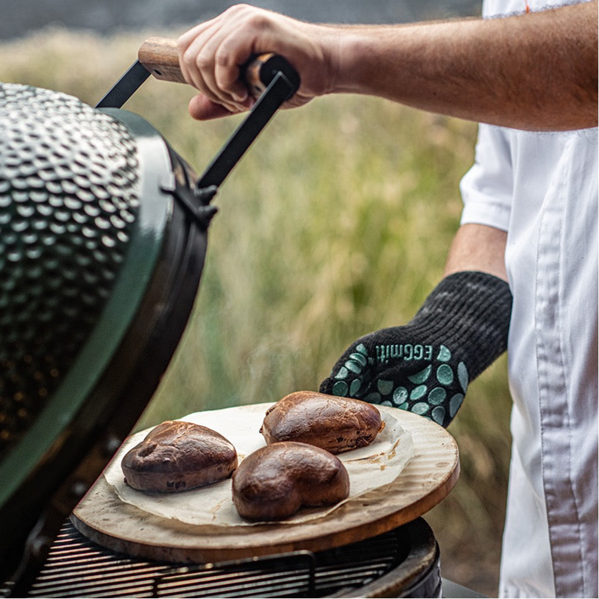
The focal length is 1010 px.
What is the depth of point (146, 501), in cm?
91.9
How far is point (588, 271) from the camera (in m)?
1.115
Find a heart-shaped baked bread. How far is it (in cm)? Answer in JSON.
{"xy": [179, 458], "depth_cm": 92.6}
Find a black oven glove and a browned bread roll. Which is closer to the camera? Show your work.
Black oven glove: pixel (429, 349), depth ≈ 112.4 cm
Browned bread roll: pixel (322, 421), depth ≈ 98.2 cm
Comparison: 98.2 < 112.4
Answer: browned bread roll
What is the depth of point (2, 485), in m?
0.716
